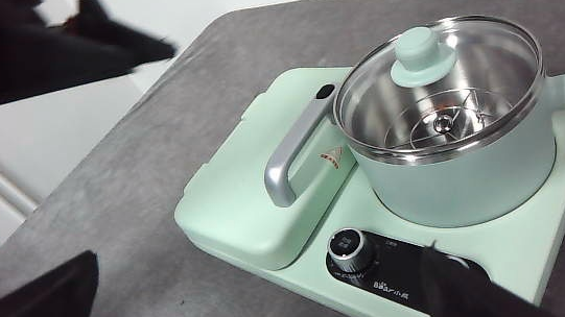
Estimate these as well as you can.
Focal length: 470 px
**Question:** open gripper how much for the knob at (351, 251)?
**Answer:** 0.04 meters

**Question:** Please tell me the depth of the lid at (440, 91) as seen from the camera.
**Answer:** 0.35 meters

